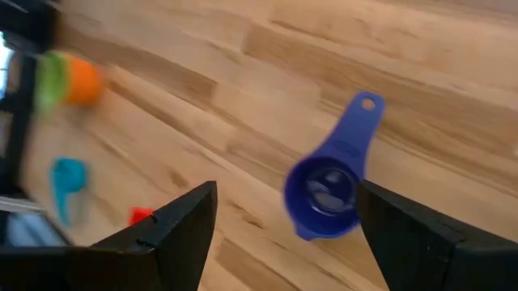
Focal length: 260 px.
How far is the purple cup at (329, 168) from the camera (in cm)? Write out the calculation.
True size ≈ 11.8 cm
Edge pixels: (313, 239), (342, 113)
Size in the image = √((342 − 313)² + (239 − 113)²) = 129 px
Distance = focal length × true size / size in the image = 260 × 11.8 / 129 = 23.8 cm
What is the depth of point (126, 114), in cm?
43.1
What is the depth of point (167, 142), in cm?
38.9
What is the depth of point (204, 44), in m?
0.35
